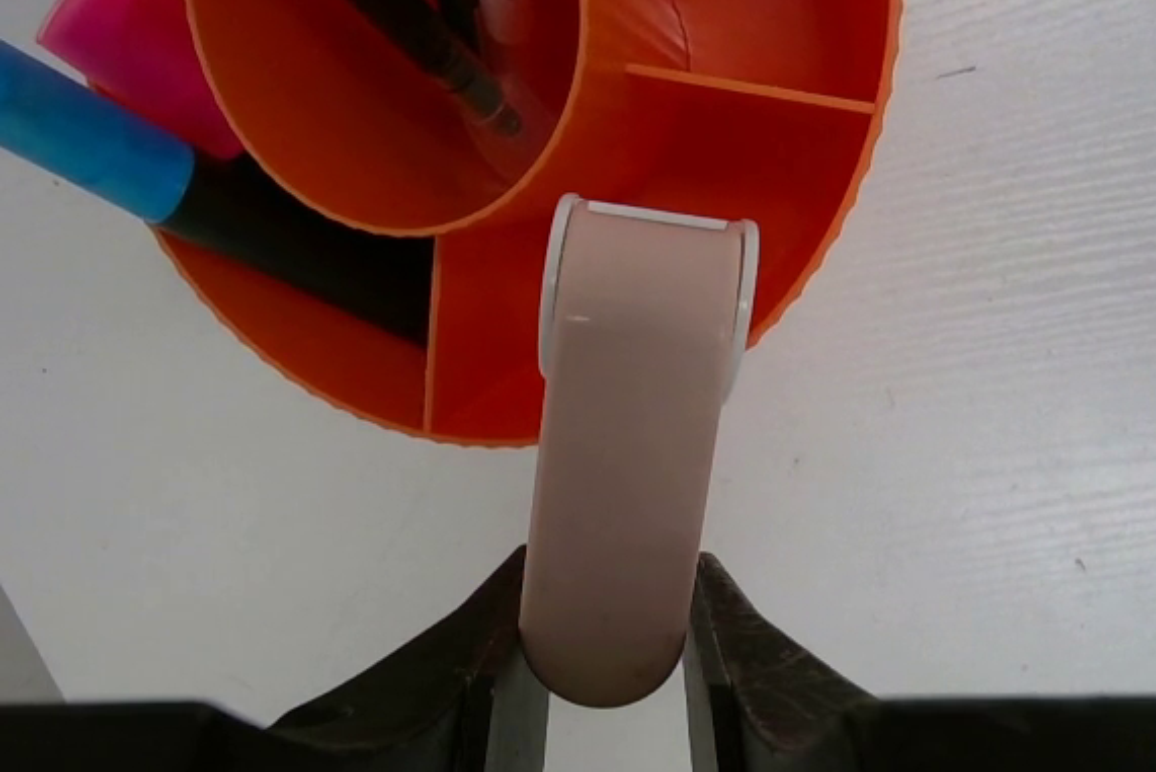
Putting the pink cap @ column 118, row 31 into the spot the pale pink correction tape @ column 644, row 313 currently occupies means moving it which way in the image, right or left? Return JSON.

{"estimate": "right"}

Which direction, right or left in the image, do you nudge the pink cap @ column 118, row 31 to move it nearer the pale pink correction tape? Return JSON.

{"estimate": "right"}

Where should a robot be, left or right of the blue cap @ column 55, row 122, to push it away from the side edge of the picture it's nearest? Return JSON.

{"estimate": "left"}

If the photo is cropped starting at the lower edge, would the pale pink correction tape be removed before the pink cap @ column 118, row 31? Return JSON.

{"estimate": "yes"}

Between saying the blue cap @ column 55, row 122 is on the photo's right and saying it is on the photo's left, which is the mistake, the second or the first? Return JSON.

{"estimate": "the first"}

